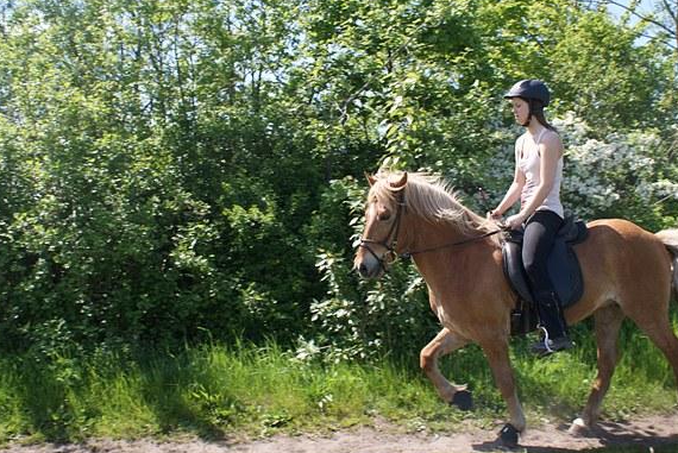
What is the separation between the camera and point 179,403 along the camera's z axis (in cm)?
667

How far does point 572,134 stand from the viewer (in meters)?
8.95

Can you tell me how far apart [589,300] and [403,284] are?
2.07m

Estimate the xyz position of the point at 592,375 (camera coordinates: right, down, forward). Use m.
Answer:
(2.67, 1.56, 7.51)

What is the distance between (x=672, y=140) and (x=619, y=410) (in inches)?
211

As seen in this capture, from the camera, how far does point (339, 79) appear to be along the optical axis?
9.28m

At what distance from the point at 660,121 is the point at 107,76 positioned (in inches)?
324

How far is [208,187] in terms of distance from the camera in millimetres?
9072

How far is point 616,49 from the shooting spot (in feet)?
37.5

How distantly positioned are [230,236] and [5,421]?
3.25 metres

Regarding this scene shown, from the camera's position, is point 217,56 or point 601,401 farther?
point 217,56

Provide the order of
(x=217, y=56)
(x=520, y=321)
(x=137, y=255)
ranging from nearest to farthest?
(x=520, y=321), (x=137, y=255), (x=217, y=56)

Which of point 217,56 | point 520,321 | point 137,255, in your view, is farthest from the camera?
point 217,56

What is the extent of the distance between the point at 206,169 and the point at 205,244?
1.25 m

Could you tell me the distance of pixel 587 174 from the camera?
28.6 feet

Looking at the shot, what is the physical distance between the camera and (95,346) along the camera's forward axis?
7567 millimetres

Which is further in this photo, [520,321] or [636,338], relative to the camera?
[636,338]

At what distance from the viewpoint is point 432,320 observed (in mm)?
7914

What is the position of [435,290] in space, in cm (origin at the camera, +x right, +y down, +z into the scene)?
(82, 55, 608)

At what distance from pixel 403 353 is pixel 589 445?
210cm

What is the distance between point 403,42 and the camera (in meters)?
8.86

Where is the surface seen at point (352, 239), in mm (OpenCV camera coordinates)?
(153, 146, 7978)
